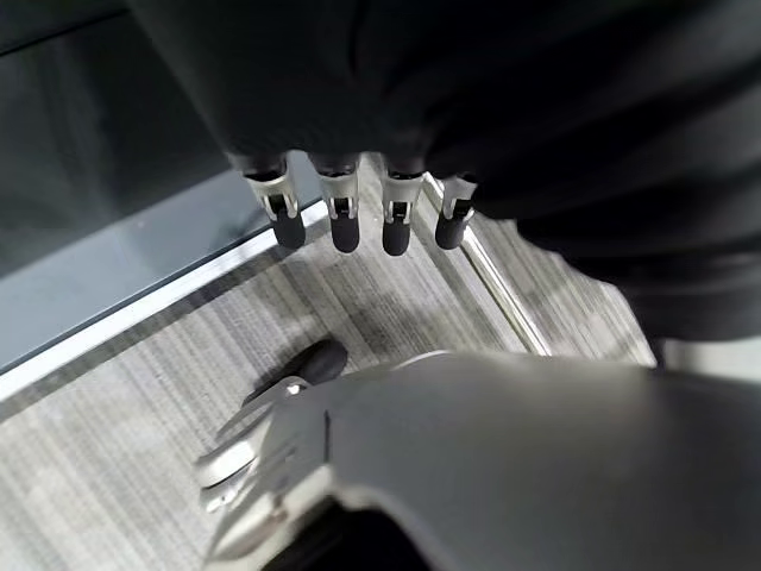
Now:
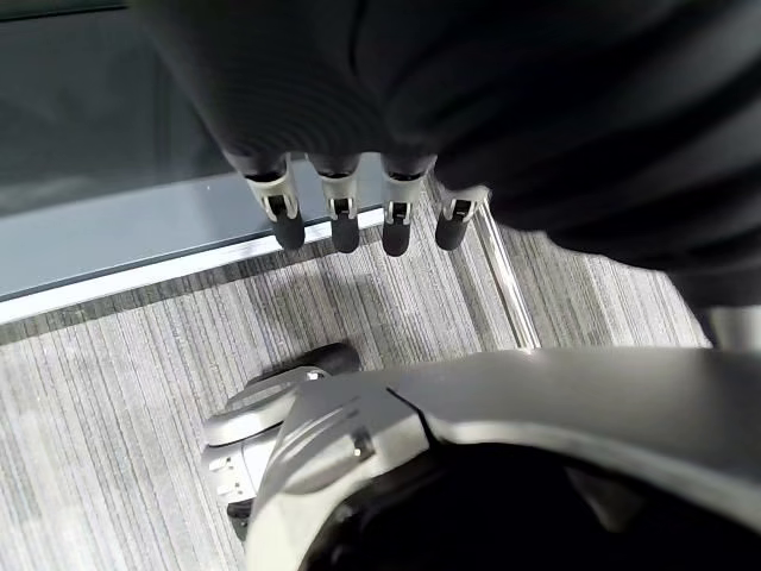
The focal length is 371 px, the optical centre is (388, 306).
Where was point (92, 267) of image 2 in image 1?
[45, 335]
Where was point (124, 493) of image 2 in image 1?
[152, 538]
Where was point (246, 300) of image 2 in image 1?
[218, 322]
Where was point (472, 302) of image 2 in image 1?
[445, 266]
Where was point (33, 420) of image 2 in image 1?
[42, 494]
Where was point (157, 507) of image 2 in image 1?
[188, 542]
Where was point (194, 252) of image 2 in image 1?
[145, 293]
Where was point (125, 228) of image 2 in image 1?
[67, 288]
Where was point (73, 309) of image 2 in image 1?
[46, 379]
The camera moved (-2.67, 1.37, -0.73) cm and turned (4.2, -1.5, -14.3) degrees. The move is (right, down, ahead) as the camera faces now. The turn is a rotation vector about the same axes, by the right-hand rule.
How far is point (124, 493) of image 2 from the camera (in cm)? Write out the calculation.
In image 1: (152, 538)
Lens distortion: small
With the camera's turn undone = (152, 538) rotated by (-4.2, 1.5, 14.3) degrees = (101, 505)
Disparity in x = 101 - 124 = -23 px
Pixels from centre = 101 - 388 = -287 px
Depth = (focal length * move right - pixels from centre * move ahead) / disparity = (371 * (-2.67) - (-287) * (-0.73)) / (-23) = (-990.57 - 209.51) / (-23) = -1200.08 / (-23) = 52.2 cm
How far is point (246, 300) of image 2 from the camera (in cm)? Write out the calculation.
In image 1: (218, 322)
Lens distortion: small
With the camera's turn undone = (218, 322) rotated by (-4.2, 1.5, 14.3) degrees = (227, 308)
Disparity in x = 227 - 246 = -19 px
Pixels from centre = 227 - 388 = -161 px
Depth = (focal length * move right - pixels from centre * move ahead) / disparity = (371 * (-2.67) - (-161) * (-0.73)) / (-19) = (-990.57 - 117.53) / (-19) = -1108.1 / (-19) = 58.3 cm
